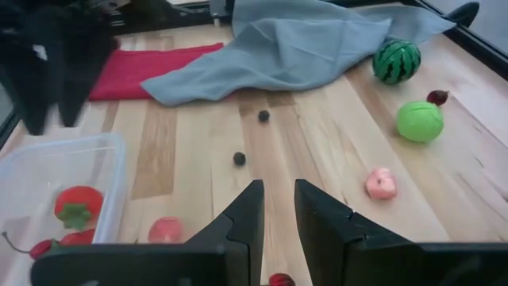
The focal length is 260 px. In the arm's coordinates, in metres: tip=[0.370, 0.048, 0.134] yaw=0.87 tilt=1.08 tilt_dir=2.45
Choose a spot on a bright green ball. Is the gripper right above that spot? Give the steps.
Bright green ball: pixel (420, 121)
Spot straight below the gripper: (271, 277)
Gap right in the picture ~ 0.176 m
Gap up in the picture ~ 0.156 m
Picture right, in the arm's axes = (cos(yaw), sin(yaw)) = (cos(0.87), sin(0.87)) = (0.645, 0.764)
Picture up, in the arm's axes = (-sin(yaw), cos(yaw)) = (-0.764, 0.645)
Move = gap right * picture right + gap up * picture up = 0.176 * (0.645, 0.764) + 0.156 * (-0.764, 0.645) = (-0.006, 0.235) m
Goal = tip + move = (0.370, 0.048) + (-0.006, 0.235) = (0.364, 0.283) m
Length of the move = sqrt((-0.006)**2 + 0.235**2) = 0.235 m
Lined up (within 0.02 m)? 0.235 >= 0.02, so no
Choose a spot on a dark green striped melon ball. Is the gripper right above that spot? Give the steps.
Dark green striped melon ball: pixel (397, 60)
Spot straight below the gripper: (271, 277)
Gap right in the picture ~ 0.179 m
Gap up in the picture ~ 0.257 m
Picture right, in the arm's axes = (cos(yaw), sin(yaw)) = (cos(0.87), sin(0.87)) = (0.645, 0.764)
Picture up, in the arm's axes = (-sin(yaw), cos(yaw)) = (-0.764, 0.645)
Move = gap right * picture right + gap up * picture up = 0.179 * (0.645, 0.764) + 0.257 * (-0.764, 0.645) = (-0.081, 0.303) m
Goal = tip + move = (0.370, 0.048) + (-0.081, 0.303) = (0.289, 0.351) m
Length of the move = sqrt((-0.081)**2 + 0.303**2) = 0.314 m
Lined up (within 0.02 m)? 0.314 >= 0.02, so no
